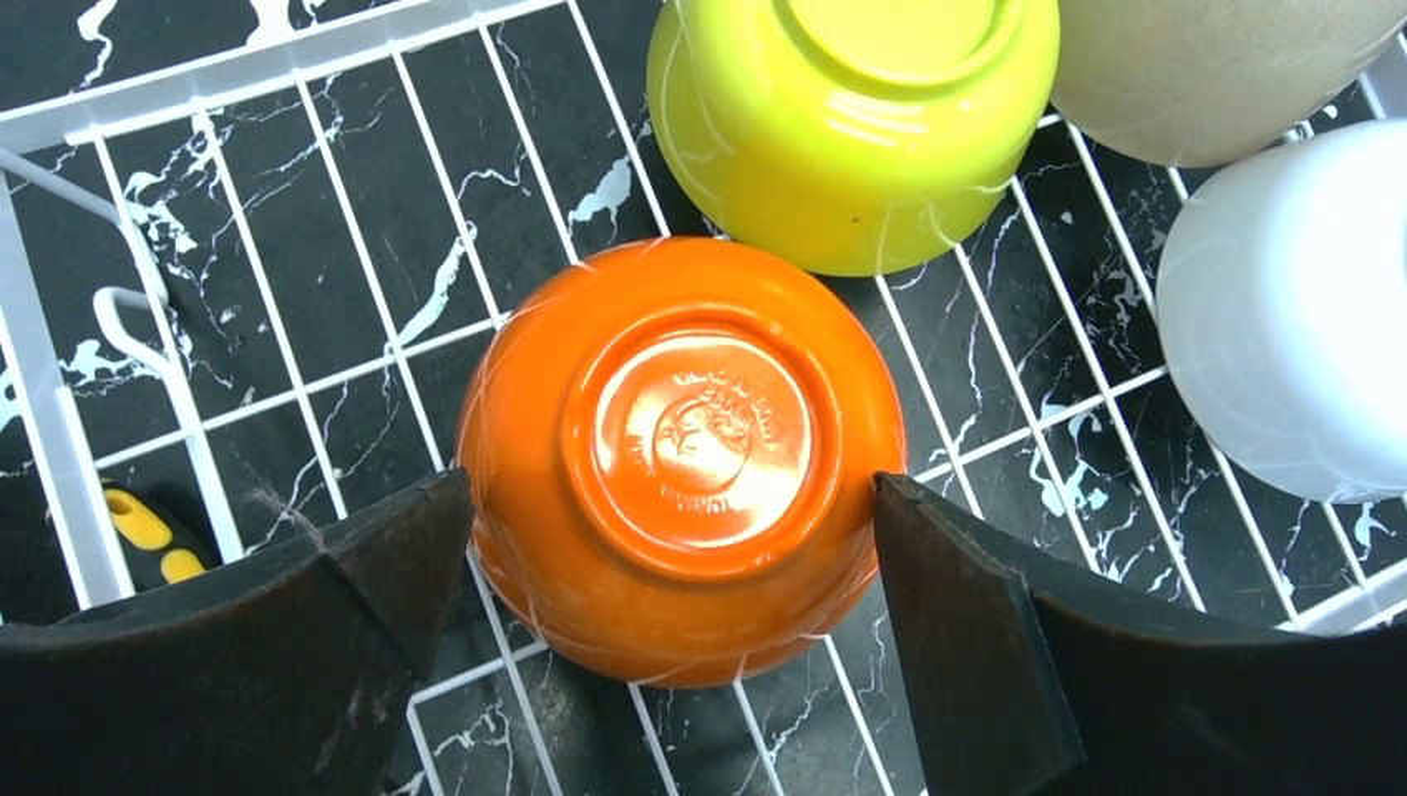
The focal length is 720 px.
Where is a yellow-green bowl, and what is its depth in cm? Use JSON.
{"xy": [847, 108], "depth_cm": 16.3}
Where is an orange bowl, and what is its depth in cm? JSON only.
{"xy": [681, 422], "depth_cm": 13.9}
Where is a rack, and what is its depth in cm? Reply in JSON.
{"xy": [80, 120], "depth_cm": 18.4}
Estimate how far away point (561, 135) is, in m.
0.248
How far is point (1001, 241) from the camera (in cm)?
26.1
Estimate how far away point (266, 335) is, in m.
0.230
